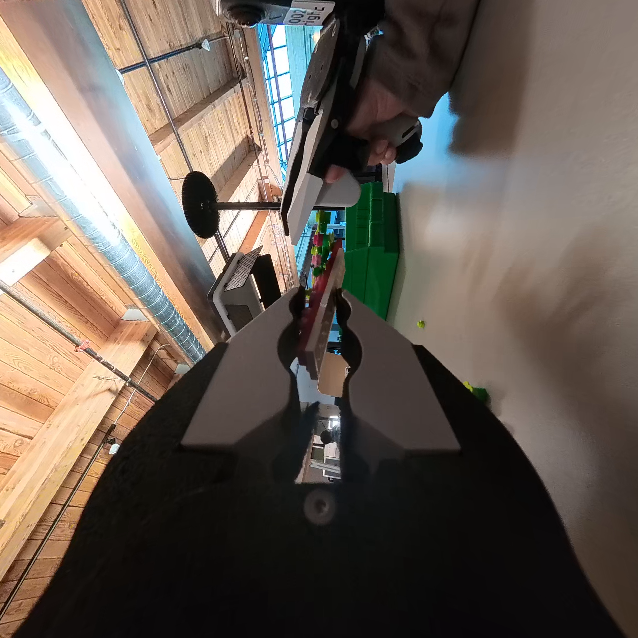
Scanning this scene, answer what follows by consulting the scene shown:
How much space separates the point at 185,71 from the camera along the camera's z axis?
3.819m

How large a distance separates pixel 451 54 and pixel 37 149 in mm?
2227

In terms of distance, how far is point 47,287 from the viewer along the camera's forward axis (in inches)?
89.63

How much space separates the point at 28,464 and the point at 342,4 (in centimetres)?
327.2

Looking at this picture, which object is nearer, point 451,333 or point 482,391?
point 482,391

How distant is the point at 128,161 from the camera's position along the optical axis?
2.022 meters

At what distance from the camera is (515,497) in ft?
0.181

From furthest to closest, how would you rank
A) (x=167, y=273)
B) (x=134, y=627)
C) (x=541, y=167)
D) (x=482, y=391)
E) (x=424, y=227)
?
1. (x=167, y=273)
2. (x=424, y=227)
3. (x=482, y=391)
4. (x=541, y=167)
5. (x=134, y=627)

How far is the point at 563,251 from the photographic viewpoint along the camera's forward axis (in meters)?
0.089

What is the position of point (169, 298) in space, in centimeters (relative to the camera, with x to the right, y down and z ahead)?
(-170.2, -23.2, 308.3)

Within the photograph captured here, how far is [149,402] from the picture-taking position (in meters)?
3.520

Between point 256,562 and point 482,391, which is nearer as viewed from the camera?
point 256,562

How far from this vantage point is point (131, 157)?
1.998 m

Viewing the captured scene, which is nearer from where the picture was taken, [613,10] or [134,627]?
[134,627]

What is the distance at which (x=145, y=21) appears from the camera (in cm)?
309.2

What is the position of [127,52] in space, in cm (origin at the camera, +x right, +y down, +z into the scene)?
(-204.1, -283.2, 287.8)

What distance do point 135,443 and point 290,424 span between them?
0.037 metres

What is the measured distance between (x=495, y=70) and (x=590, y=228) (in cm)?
12.7

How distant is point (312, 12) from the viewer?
0.189 metres

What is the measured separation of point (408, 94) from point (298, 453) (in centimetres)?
36.2

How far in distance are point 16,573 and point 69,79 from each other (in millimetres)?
3692

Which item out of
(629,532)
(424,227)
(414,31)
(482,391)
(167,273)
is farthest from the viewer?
(167,273)

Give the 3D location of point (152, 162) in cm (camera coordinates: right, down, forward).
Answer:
(-123.7, -115.3, 200.4)
